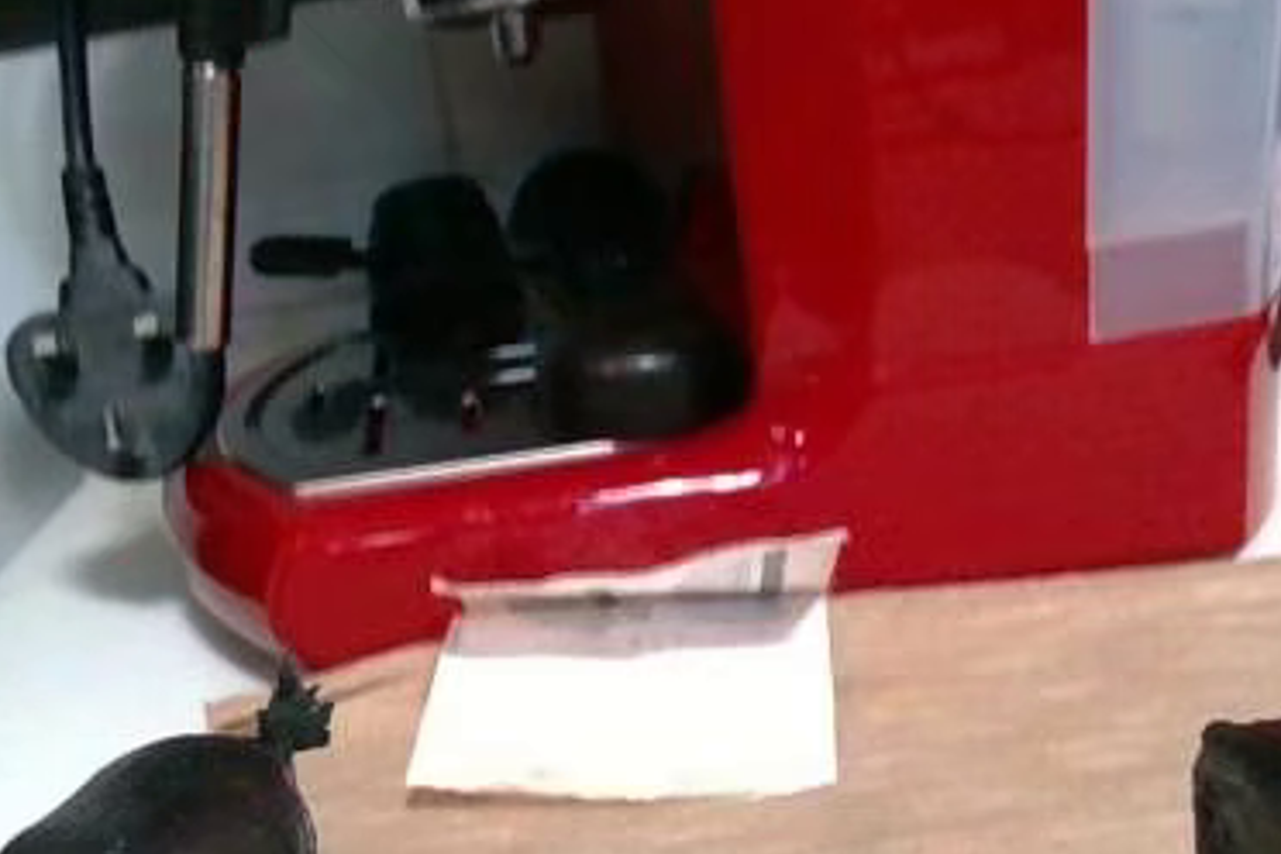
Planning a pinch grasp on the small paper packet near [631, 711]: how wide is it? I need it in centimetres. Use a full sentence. The true width of the small paper packet near [631, 711] is 7.9 centimetres.
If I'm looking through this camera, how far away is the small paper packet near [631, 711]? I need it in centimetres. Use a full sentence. The depth of the small paper packet near [631, 711] is 26.3 centimetres.
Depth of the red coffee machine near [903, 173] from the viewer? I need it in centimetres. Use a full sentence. Along the camera's viewing axis, the red coffee machine near [903, 173] is 26.9 centimetres out.
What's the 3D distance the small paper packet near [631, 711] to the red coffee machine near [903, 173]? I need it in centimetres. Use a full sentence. The distance separating the small paper packet near [631, 711] and the red coffee machine near [903, 173] is roughly 11.7 centimetres.
